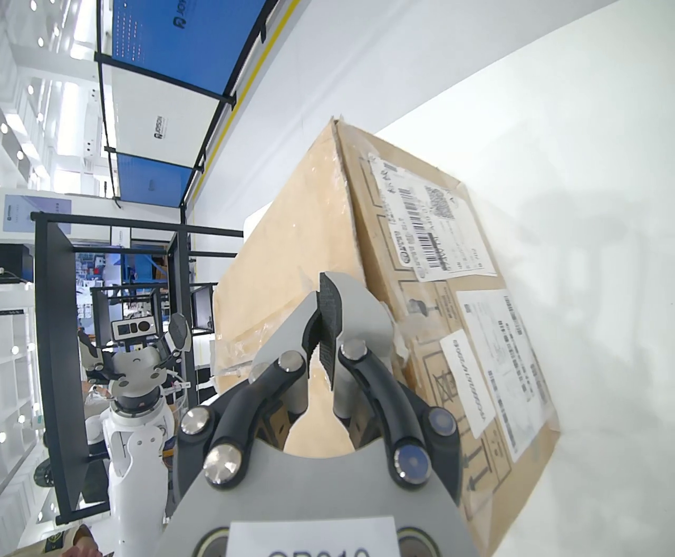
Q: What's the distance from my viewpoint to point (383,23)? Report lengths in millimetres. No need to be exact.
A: Roughly 1007 mm from the viewpoint.
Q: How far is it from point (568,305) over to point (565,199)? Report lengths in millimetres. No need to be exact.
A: Straight line: 84 mm.
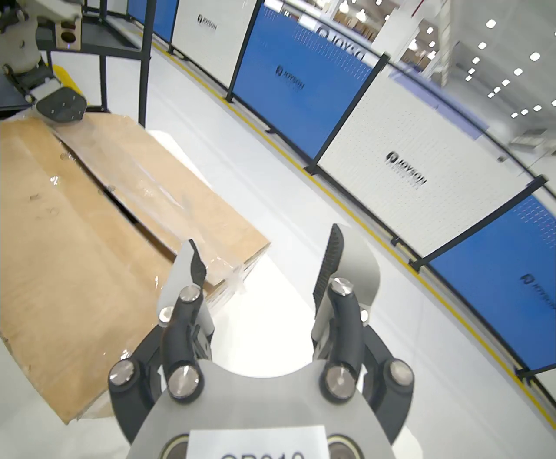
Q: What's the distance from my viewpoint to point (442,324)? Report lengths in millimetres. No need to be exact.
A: Roughly 1564 mm from the viewpoint.
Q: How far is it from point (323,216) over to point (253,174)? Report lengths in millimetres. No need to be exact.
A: Straight line: 708 mm.
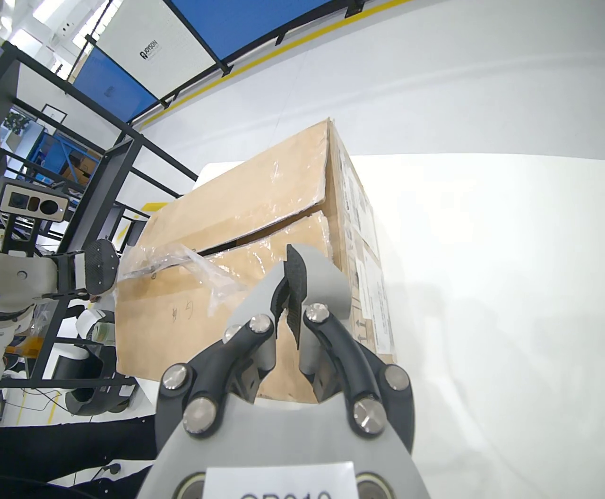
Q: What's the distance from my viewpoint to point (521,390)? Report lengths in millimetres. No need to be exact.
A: Roughly 205 mm from the viewpoint.
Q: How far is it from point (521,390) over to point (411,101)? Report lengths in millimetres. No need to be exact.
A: Straight line: 1277 mm.
